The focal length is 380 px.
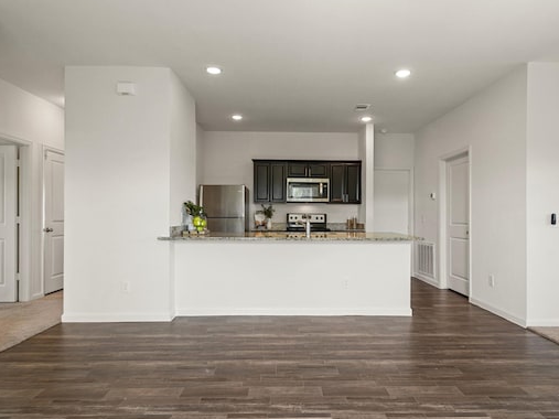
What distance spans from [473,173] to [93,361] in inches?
183

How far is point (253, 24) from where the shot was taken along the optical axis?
3081 mm

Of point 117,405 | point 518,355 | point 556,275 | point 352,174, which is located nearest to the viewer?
point 117,405

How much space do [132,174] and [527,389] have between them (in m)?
3.89

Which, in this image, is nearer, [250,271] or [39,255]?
[250,271]

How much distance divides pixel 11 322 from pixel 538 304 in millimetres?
5462

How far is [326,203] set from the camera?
22.3 ft

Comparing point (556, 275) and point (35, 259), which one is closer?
point (556, 275)

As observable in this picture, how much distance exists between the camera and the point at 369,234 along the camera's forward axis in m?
4.83

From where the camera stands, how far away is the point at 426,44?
132 inches

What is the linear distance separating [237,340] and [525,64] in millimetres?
3930

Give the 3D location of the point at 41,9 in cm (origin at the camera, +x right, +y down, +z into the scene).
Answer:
(-180, -152, 296)

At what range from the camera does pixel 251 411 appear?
223cm

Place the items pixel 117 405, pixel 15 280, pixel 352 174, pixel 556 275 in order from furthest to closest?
pixel 352 174, pixel 15 280, pixel 556 275, pixel 117 405

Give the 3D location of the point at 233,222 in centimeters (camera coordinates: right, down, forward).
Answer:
(-73, 20, 604)

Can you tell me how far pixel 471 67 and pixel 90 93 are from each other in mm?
3991

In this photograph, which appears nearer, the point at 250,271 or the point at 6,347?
the point at 6,347

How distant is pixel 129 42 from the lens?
3.47 metres

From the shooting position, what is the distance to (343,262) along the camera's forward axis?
14.4 feet

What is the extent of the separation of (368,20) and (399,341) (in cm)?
275

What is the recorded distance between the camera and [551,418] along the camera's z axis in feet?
6.88

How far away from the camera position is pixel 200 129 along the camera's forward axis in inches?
266

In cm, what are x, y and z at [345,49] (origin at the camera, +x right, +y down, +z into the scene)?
(61, -148, 347)
